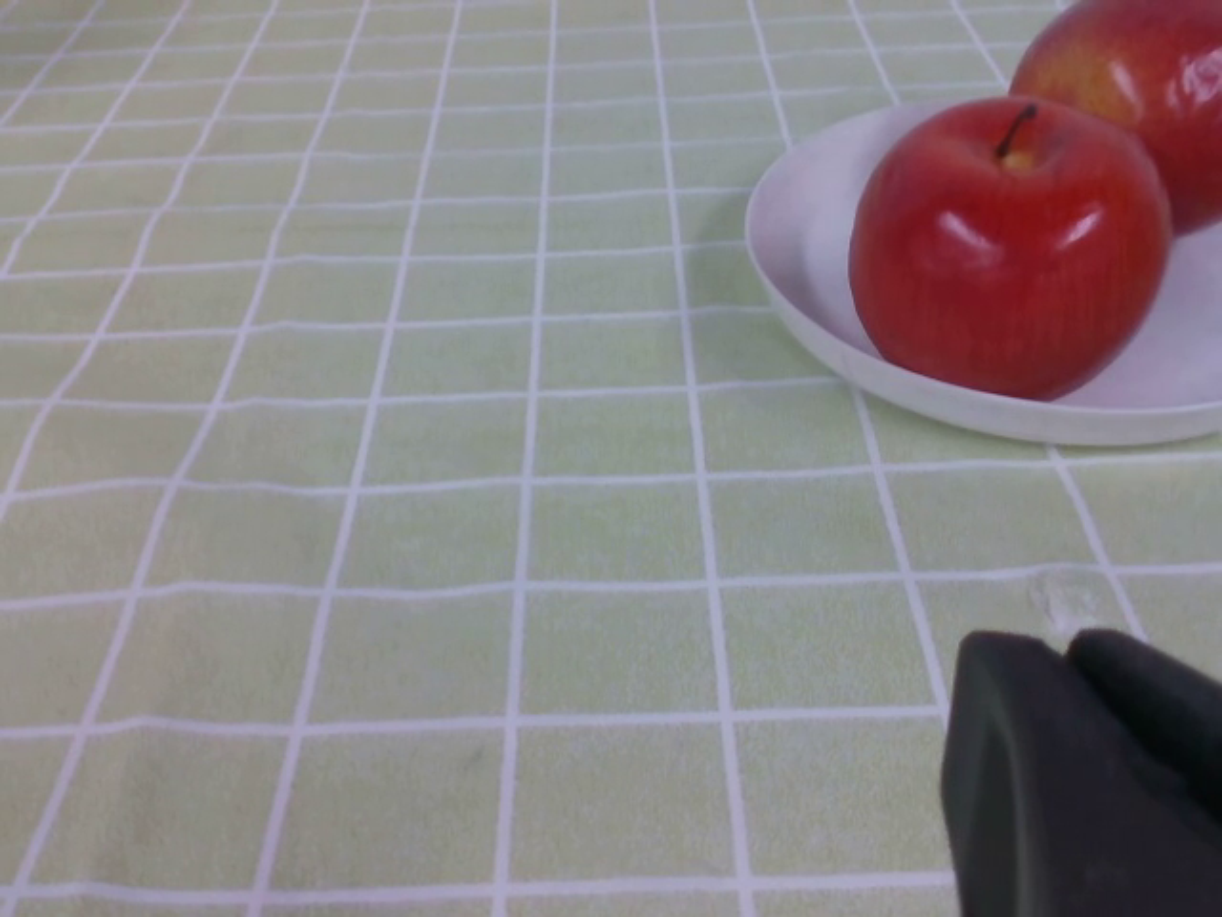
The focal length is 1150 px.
In the real world, how wide is the apple located at (1012, 237) in cm? Use a full sentence.
The estimated width of the apple located at (1012, 237) is 7.8 cm.

Quick one: depth of the white plate located at (1159, 392) in cm? Use a full sentence.
In camera coordinates, the white plate located at (1159, 392) has a depth of 32.8 cm.

